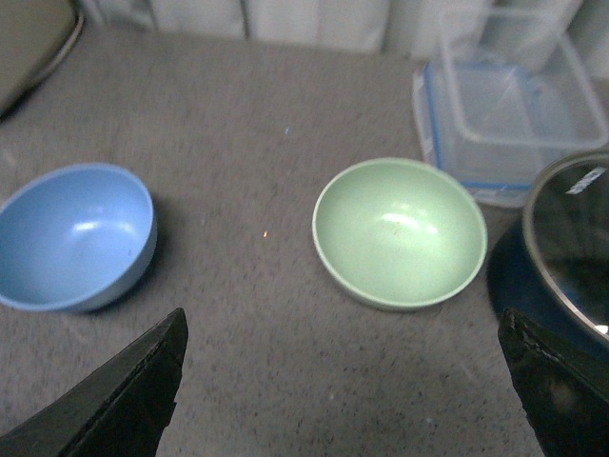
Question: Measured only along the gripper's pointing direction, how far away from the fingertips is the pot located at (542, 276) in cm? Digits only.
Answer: 11.5

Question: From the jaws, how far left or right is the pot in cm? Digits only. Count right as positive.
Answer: 14.0

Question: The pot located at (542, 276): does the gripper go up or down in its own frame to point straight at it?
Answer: down

